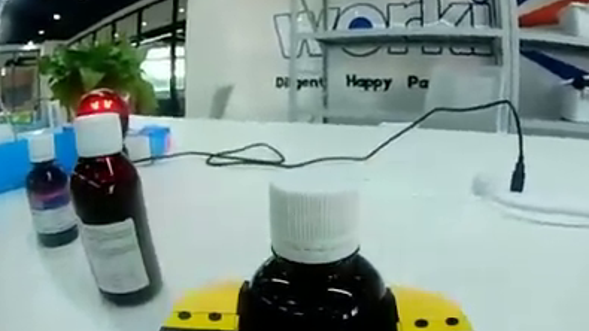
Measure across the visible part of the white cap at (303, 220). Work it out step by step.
Real size ≈ 2.5 cm
Opposite edges: (270, 220), (358, 220)
Size in the image = 358 - 270 = 88 px
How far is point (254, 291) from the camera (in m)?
0.088
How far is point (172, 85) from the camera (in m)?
4.043
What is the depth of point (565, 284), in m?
0.158
